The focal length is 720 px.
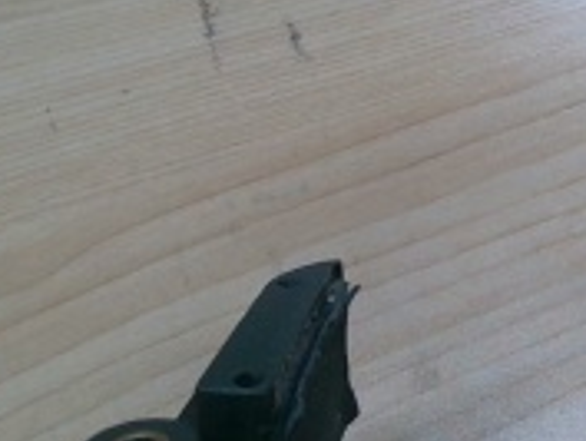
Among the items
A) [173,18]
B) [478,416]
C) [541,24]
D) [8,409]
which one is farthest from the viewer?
[173,18]

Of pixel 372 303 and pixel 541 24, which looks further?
pixel 541 24

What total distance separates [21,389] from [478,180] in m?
0.103

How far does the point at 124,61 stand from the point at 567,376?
139 mm

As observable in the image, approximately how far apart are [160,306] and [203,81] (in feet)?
0.210

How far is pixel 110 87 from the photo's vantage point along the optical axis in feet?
0.647

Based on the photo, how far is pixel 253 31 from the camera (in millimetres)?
200

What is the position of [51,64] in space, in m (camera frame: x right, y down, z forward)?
(-0.061, -0.040, 0.207)

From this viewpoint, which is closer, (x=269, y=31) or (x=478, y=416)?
(x=478, y=416)

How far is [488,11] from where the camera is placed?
187 millimetres

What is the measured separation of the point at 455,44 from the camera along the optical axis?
183mm

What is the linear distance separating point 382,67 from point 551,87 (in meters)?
0.042

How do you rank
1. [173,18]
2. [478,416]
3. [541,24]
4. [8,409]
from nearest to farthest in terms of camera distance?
[478,416]
[8,409]
[541,24]
[173,18]

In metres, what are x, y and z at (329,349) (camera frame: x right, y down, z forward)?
(0.005, 0.016, 0.089)

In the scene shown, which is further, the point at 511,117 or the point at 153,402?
the point at 511,117

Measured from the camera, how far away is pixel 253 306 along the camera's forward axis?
89 mm

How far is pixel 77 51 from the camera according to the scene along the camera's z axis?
0.682ft

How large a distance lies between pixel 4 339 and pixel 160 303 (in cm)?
3.2

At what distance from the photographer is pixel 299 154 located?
0.173 metres

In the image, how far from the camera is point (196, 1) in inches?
8.31

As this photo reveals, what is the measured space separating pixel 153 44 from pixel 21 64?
0.113ft

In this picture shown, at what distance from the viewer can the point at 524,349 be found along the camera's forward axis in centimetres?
13.2

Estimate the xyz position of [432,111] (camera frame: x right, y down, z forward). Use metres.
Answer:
(0.034, -0.026, 0.172)
